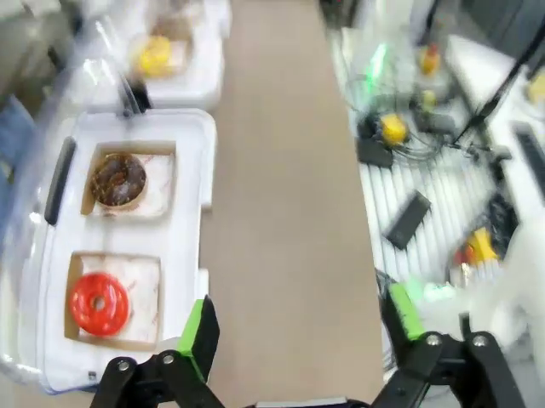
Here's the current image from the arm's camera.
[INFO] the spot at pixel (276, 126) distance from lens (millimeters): 601
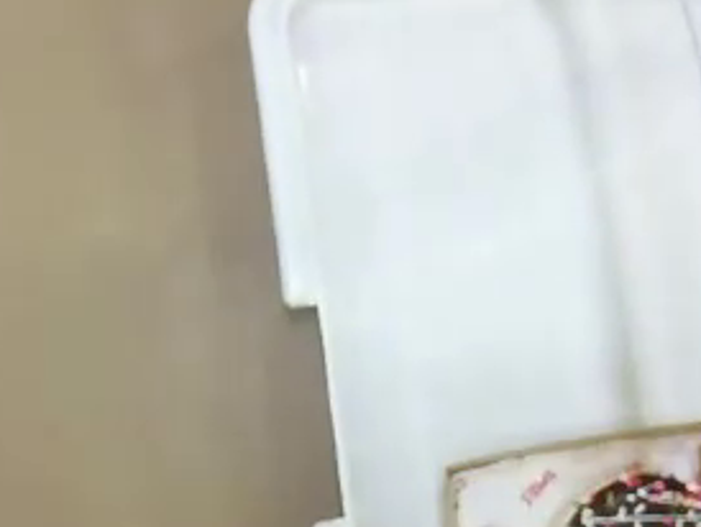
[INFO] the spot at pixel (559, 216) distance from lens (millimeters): 458
